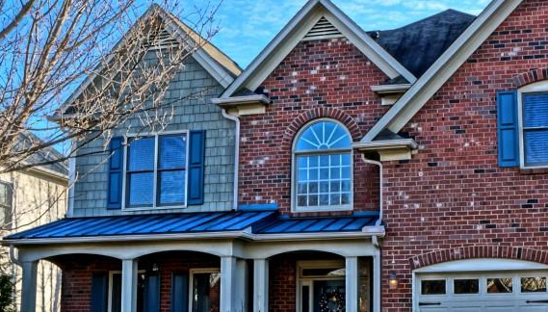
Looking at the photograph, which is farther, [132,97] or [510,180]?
[510,180]

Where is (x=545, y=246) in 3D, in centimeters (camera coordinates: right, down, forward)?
(463, 153, 1452)

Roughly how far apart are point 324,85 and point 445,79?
127 inches

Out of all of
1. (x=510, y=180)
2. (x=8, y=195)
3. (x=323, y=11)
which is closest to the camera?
(x=510, y=180)

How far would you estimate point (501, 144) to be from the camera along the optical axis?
49.5ft

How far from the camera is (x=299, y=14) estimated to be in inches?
717

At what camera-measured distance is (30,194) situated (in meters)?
24.4

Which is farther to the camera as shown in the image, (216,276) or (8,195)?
(8,195)

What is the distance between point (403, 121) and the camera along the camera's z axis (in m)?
15.7

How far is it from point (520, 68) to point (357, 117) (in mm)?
3695

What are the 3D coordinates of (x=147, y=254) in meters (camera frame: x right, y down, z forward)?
(-2.46, 1.94, 17.32)

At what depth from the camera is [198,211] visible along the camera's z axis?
18.6 meters

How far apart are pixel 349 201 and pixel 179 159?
4.03 metres

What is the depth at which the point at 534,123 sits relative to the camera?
15.1m

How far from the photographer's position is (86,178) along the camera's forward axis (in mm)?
19906

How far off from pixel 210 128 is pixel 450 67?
226 inches

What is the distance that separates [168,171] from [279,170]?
265 cm

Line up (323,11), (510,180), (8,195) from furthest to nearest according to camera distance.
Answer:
(8,195)
(323,11)
(510,180)

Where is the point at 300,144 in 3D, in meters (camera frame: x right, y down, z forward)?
(0.56, -0.23, 18.14)

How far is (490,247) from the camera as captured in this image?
1482 centimetres

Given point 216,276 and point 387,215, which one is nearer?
point 387,215

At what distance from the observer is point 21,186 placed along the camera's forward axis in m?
24.0

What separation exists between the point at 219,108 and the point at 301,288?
14.0 ft
